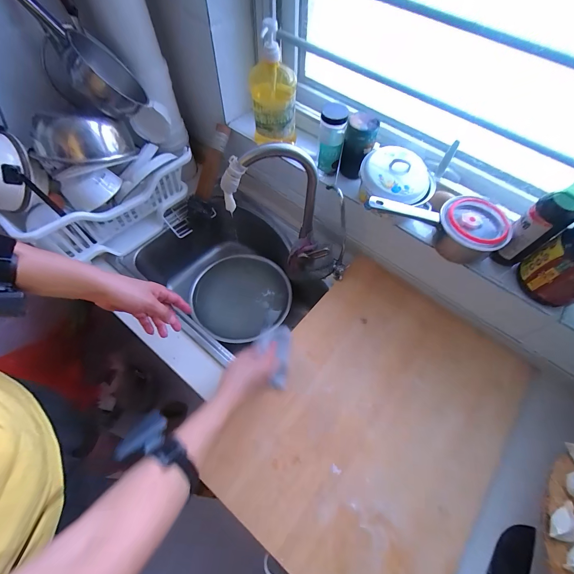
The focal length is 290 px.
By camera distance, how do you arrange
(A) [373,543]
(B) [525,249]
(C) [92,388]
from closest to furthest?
(A) [373,543] → (B) [525,249] → (C) [92,388]

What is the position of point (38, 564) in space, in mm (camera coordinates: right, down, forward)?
(-214, 240, 246)

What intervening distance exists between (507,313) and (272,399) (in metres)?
0.549

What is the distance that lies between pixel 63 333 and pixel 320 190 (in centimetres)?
105.0

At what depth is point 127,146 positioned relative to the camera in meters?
0.709

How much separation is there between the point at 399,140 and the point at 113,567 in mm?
877

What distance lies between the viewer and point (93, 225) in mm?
726

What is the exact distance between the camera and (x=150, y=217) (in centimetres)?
84.8

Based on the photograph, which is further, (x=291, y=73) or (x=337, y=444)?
(x=291, y=73)

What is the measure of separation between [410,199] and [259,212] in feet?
1.554

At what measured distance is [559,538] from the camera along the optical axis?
16.89 inches

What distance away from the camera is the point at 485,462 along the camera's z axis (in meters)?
0.540

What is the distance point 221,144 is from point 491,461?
3.336 ft

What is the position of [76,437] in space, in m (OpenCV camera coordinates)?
(-0.428, 0.309, 0.586)

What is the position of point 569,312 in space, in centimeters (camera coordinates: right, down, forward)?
(55.7, 5.1, 54.1)

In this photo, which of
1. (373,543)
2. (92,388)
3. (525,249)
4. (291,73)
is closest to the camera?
(373,543)

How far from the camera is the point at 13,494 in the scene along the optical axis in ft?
1.197

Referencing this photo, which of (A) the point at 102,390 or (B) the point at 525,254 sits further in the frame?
(A) the point at 102,390

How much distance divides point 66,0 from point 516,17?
95.2 centimetres

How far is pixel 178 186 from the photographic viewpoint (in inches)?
33.36

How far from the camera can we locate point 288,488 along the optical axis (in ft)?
1.755

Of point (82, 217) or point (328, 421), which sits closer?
point (328, 421)

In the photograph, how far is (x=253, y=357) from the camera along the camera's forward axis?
1.877 feet
